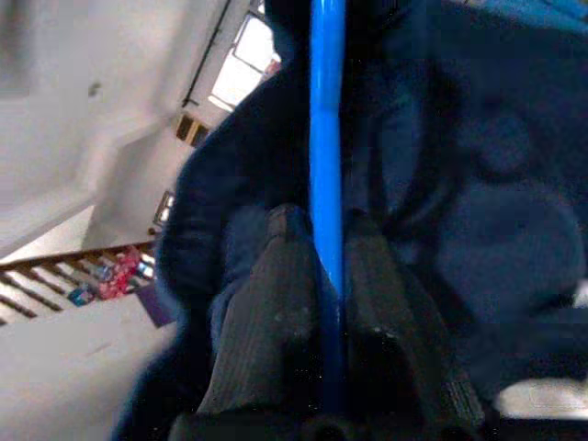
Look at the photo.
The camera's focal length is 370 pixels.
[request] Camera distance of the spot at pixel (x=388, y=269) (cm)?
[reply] around 7.0 cm
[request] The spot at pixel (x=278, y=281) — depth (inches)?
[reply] around 2.6 in
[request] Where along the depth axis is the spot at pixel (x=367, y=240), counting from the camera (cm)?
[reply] around 7.8 cm
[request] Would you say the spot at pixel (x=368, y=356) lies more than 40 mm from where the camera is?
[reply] yes
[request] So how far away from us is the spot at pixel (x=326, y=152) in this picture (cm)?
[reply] around 9.2 cm
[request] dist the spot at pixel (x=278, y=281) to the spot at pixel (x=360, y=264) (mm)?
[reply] around 17 mm
